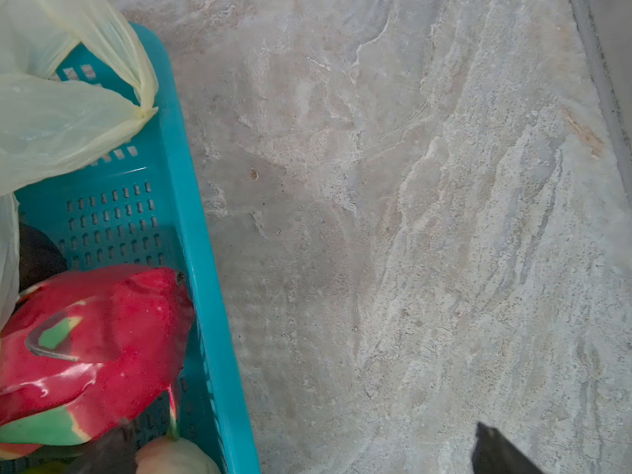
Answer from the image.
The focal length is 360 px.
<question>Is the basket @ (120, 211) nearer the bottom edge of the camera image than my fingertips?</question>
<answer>no</answer>
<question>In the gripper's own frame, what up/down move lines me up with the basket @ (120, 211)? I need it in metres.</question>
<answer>0.029m down</answer>
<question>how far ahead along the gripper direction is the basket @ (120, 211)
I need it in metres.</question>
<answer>about 0.199m</answer>
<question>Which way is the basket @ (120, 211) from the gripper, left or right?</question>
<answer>left</answer>
